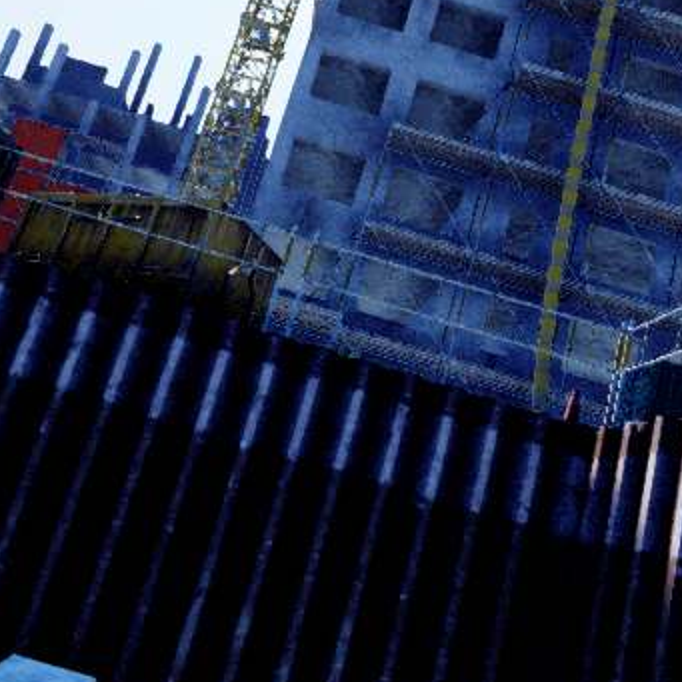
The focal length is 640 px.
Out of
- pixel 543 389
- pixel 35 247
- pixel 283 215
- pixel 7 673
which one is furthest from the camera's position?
pixel 283 215

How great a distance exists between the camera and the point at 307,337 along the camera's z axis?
23259 millimetres

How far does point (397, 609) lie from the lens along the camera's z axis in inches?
253

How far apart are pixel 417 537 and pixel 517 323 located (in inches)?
737

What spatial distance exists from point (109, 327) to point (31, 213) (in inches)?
155

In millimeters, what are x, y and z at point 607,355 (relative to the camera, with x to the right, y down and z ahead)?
(11608, 668, 28958)

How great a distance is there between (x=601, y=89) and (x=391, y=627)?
24.5 meters

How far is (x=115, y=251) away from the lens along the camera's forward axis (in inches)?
337

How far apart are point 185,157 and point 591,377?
34328 mm

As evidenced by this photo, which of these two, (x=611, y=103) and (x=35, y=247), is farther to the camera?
(x=611, y=103)

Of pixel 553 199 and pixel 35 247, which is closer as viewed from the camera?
pixel 35 247

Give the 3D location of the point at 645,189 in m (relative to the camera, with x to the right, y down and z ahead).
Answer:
(13.81, -6.91, 30.47)

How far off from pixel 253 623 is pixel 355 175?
2374cm

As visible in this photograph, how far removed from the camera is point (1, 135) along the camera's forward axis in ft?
32.7

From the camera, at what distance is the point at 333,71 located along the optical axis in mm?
27976

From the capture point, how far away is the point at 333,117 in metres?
25.4

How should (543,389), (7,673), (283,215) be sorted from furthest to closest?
(283,215) > (543,389) > (7,673)

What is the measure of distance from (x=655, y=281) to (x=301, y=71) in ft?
53.0

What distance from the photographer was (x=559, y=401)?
2212 cm

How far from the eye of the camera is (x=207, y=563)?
6.27 m

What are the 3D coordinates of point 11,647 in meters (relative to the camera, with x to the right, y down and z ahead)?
(-3.18, 2.94, 5.87)

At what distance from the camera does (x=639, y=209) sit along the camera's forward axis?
25.1m

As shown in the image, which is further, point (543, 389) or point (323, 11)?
point (323, 11)
